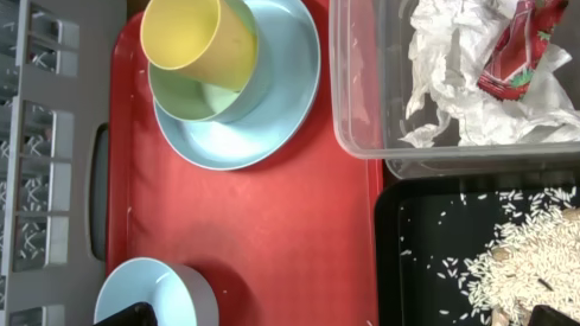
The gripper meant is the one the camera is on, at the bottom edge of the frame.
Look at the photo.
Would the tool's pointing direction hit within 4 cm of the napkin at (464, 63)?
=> no
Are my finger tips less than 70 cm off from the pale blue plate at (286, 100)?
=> yes
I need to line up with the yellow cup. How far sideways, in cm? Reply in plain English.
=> The sideways correction needed to align the end effector with the yellow cup is 11.8 cm left.
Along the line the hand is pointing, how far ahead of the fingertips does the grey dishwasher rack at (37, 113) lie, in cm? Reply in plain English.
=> The forward offset of the grey dishwasher rack from the gripper's fingertips along the tool axis is 27.7 cm.
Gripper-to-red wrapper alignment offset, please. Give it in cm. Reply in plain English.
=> To center the red wrapper on the tool axis, the gripper moves 11.8 cm right and 5.2 cm up.
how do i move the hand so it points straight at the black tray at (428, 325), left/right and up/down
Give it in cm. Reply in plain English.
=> The lateral and vertical move bringing the gripper in line with the black tray at (428, 325) is 6.6 cm right and 15.2 cm down.
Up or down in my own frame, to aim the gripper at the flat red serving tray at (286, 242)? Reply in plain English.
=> In the gripper's frame, pointing straight at the flat red serving tray at (286, 242) requires the gripper to move down.
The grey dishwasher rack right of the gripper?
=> no
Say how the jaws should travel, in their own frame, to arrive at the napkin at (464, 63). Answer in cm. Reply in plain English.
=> Measured from the fingertips in the gripper's frame, the napkin at (464, 63) lies 8.3 cm right, 3.6 cm up and 20.3 cm forward.
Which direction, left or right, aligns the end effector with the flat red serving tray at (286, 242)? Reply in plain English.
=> To bring the tool in line with the flat red serving tray at (286, 242), nudge it left.
